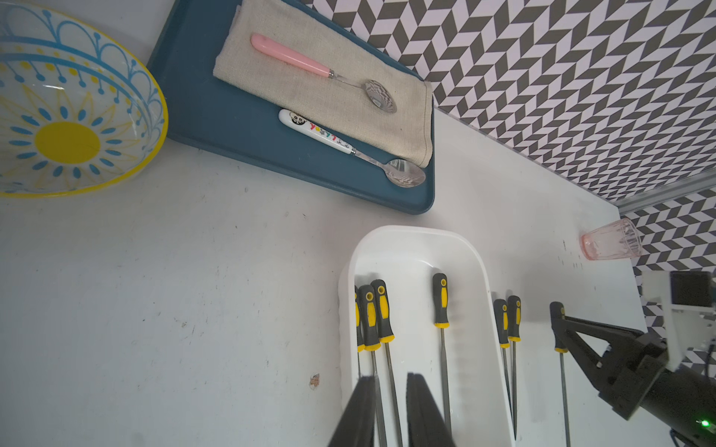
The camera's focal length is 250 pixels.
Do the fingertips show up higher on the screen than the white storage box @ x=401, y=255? No.
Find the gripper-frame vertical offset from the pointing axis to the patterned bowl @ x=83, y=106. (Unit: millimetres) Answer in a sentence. The TCP, moving up or down in the end effector's frame to center on the patterned bowl @ x=83, y=106, needs to go 84 millimetres up.
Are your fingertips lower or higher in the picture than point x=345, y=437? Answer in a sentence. In the picture, the fingertips appear higher than point x=345, y=437.
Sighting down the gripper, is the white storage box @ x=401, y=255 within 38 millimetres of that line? No
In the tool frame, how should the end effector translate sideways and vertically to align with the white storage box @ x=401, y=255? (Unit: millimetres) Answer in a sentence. You'd move 37 millimetres to the right and 78 millimetres down.
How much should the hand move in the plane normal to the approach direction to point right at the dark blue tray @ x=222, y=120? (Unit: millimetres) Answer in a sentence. The in-plane displacement from the gripper axis to the dark blue tray @ x=222, y=120 amounts to 159 millimetres to the left and 71 millimetres up.
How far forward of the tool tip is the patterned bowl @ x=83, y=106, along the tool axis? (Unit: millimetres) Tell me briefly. 172 millimetres.
